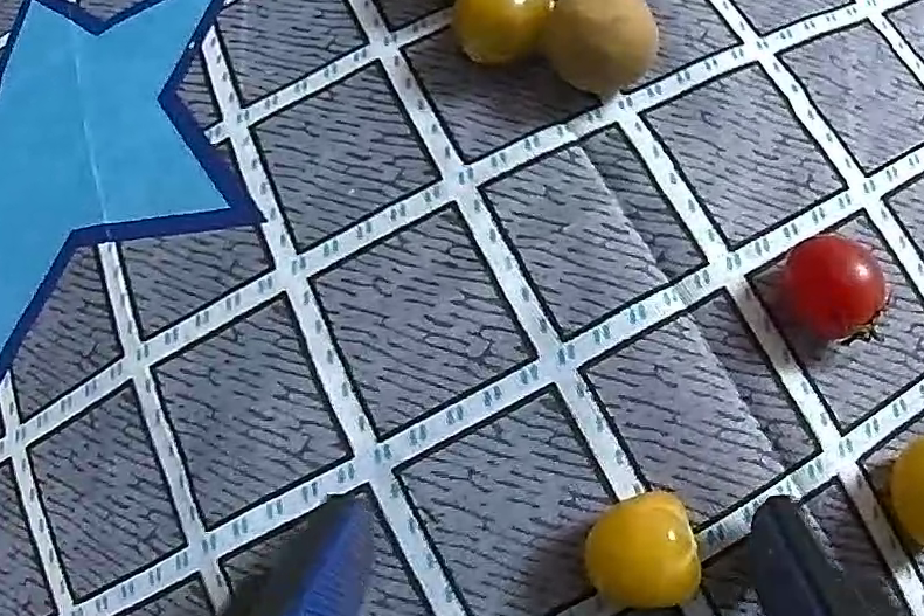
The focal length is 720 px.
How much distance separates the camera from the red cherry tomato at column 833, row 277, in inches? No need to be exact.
5 in
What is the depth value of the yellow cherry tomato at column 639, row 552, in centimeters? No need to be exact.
11 cm
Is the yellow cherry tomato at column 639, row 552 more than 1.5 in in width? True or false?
false
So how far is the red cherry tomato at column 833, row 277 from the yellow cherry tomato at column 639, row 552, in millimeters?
61 mm
